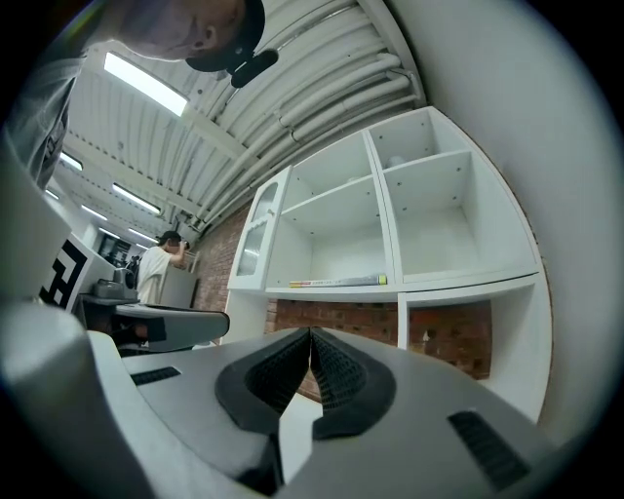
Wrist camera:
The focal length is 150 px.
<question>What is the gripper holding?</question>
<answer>Nothing; its jaws look closed and empty.</answer>
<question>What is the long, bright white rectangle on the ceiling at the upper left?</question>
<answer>It is a ceiling light.</answer>
<question>How far away does the spot at <338, 282> sit from the point where this was shot?</question>
<answer>Around 32.6cm</answer>
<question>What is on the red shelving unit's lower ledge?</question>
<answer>The unit is white; a thin, flat, long item lies there.</answer>
